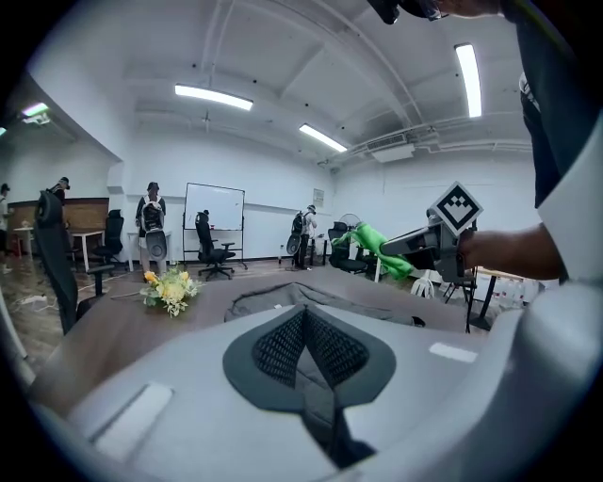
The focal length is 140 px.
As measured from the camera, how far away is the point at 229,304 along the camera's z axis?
41.8 centimetres

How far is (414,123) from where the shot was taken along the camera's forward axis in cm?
193.8

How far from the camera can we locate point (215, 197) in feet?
8.344

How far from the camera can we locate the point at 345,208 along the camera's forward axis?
4.233 metres

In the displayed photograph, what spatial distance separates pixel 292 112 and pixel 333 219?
10.691 feet

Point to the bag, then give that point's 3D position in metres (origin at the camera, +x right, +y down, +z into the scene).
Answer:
(310, 296), at (0.025, 0.193, 0.442)

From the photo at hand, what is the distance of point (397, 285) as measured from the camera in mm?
2409

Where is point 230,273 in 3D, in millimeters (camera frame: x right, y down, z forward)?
(-1392, 708, 2521)

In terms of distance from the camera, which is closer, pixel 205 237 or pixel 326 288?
pixel 326 288

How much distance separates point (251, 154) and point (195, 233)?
7.219 ft

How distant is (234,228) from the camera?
284.5 centimetres

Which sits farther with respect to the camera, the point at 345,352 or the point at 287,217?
the point at 287,217

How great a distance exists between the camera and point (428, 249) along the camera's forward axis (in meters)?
0.202

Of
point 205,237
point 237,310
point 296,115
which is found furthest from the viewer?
point 296,115

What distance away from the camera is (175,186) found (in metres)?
2.254

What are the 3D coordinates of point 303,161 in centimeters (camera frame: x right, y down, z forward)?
(3.1, -218.2, 382.7)

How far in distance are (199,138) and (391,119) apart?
4.079 metres

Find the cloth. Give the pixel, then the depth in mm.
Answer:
[377, 248], 271 mm

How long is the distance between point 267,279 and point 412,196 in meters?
3.528
